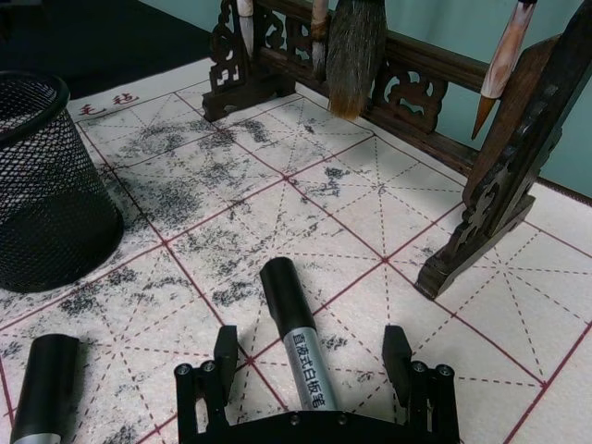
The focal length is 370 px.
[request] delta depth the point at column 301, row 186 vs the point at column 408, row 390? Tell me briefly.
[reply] Around 0.144 metres deeper.
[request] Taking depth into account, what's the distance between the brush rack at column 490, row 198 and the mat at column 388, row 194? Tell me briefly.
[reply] Roughly 0.096 metres in a straight line.
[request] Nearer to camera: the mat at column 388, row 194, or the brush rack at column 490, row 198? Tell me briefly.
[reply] the brush rack
